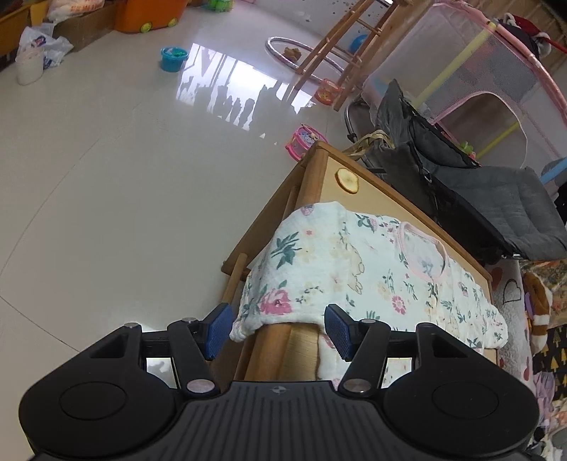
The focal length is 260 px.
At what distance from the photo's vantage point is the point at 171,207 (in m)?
0.72

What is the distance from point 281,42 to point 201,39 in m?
0.83

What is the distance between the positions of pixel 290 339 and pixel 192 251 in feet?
1.81

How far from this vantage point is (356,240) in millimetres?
275

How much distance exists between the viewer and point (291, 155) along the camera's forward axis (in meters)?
1.06

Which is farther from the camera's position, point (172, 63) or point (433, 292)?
point (172, 63)

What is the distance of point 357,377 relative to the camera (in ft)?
0.21

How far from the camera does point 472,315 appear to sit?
1.133 feet

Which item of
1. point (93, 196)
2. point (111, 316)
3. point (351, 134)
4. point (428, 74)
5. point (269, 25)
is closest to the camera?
point (111, 316)

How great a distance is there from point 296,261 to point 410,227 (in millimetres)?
209

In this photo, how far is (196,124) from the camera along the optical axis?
2.991ft

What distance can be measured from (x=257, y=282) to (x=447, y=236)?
363mm

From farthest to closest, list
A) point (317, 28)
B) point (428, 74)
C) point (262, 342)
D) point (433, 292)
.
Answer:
point (317, 28), point (428, 74), point (433, 292), point (262, 342)

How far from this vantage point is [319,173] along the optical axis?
309mm

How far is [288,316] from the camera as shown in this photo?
19.7cm

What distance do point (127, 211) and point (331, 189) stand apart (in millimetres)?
591

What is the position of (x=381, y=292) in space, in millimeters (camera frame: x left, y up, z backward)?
(-107, -49, -262)

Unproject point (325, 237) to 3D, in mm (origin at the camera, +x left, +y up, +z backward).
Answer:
(-43, 8, -246)

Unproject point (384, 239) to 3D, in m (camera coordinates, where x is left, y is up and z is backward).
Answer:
(-0.128, 0.007, -0.307)

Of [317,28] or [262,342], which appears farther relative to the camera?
[317,28]

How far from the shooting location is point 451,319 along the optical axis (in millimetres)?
308

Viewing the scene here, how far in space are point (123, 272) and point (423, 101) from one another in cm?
134.8

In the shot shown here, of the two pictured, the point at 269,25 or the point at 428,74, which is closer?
the point at 428,74
